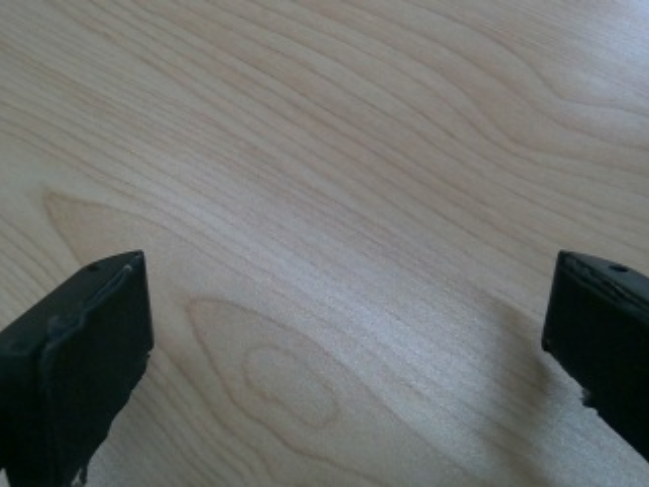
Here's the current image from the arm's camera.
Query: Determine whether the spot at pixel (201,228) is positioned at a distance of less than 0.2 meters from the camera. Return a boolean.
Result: True
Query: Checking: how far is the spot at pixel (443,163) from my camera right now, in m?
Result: Approximately 0.131 meters.
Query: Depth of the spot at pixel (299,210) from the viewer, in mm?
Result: I'd say 124 millimeters.
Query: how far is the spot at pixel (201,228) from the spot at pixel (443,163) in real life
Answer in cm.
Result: roughly 7.2 centimeters
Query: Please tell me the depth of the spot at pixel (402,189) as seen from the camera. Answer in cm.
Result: The spot at pixel (402,189) sits about 12.7 centimeters away.
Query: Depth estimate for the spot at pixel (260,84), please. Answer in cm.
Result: Depth: 14.5 centimeters.
